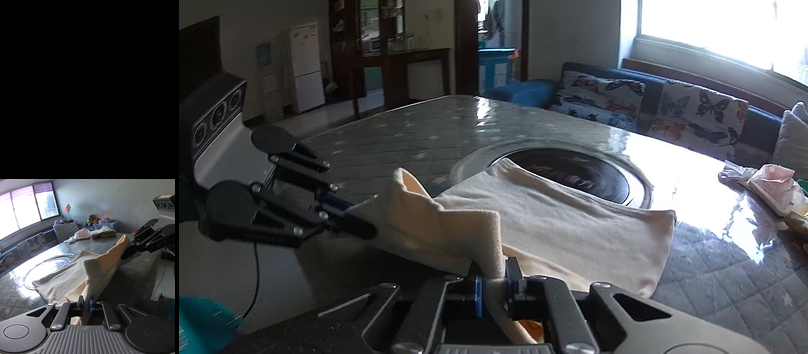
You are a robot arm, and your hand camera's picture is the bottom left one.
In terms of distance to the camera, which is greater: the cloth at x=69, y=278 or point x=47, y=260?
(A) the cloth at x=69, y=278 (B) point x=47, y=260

(B) point x=47, y=260

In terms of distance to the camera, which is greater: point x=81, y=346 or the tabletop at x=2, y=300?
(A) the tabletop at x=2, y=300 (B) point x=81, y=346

(A) the tabletop at x=2, y=300

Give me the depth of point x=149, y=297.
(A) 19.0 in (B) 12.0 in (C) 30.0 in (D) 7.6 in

(D) 7.6 in

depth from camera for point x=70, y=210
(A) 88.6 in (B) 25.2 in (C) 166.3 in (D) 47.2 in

(A) 88.6 in

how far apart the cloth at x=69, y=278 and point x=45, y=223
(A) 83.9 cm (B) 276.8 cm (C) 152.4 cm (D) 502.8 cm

(B) 276.8 cm

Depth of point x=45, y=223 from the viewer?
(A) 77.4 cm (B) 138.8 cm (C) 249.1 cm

(C) 249.1 cm

